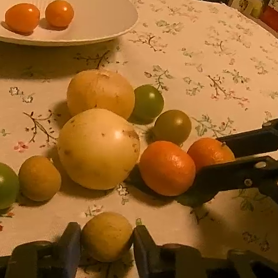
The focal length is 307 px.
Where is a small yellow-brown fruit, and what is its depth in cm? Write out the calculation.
Location: (106, 236)
Edge pixels: (107, 211), (107, 262)
Size in the image = 262 - 211 = 51 px
Actual size ~ 2.7 cm
Distance from the camera = focal length * actual size / size in the image = 307 * 2.7 / 51 = 16.3 cm
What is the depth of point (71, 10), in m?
0.313
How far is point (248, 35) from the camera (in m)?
0.481
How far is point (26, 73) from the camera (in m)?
0.263
